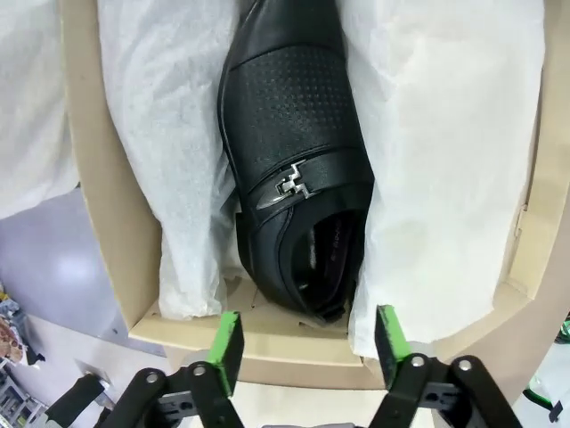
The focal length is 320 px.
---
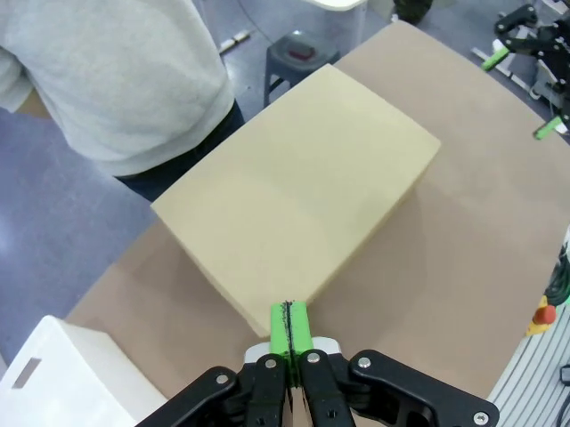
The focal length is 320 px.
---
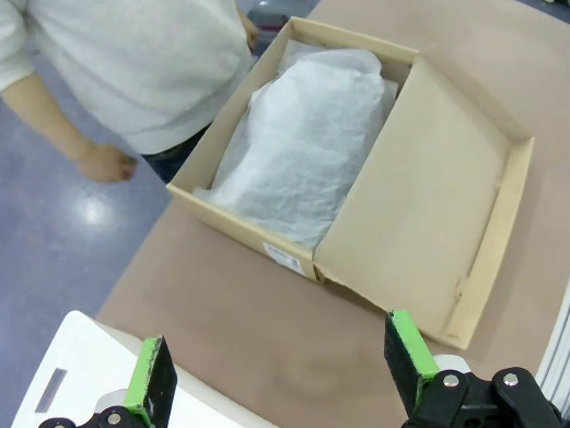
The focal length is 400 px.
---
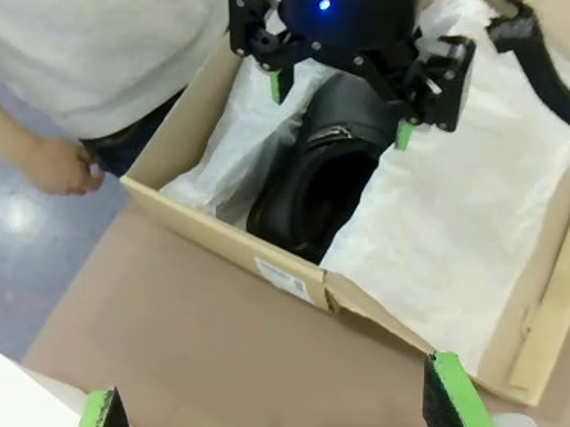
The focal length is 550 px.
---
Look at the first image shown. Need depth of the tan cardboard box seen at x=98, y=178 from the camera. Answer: Approx. 22.0 cm.
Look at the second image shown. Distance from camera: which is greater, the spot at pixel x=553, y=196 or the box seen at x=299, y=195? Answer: The spot at pixel x=553, y=196.
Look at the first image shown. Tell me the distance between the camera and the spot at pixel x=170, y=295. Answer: Approx. 27.5 cm.
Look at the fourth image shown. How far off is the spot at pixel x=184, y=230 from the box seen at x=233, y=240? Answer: Approx. 10.0 cm.
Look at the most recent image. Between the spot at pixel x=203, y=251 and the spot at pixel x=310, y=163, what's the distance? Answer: Approx. 16.4 cm.
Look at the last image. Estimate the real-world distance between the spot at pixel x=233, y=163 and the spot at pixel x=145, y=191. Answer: Approx. 8.5 cm.
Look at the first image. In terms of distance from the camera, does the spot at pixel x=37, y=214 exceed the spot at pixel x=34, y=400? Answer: No.
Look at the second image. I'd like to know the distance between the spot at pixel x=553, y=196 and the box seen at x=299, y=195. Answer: Approx. 55.4 cm.
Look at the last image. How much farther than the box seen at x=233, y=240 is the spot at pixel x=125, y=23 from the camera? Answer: Approx. 18.4 cm.
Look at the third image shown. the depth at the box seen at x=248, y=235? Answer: Approx. 48.5 cm.
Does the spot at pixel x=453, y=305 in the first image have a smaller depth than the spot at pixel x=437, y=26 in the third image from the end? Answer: Yes.
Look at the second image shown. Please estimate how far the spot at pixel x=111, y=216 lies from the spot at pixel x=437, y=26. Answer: Approx. 253.3 cm.
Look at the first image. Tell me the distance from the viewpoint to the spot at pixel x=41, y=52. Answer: Approx. 25.1 cm.
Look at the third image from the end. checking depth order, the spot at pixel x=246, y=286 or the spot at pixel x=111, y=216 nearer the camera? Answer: The spot at pixel x=246, y=286.
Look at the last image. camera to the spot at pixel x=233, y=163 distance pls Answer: Approx. 50.4 cm.
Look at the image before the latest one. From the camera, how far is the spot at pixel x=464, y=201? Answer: Approx. 49.7 cm.
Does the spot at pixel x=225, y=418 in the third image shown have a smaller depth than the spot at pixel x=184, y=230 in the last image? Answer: Yes.
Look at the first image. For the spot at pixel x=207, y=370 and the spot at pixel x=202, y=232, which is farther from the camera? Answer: The spot at pixel x=202, y=232.
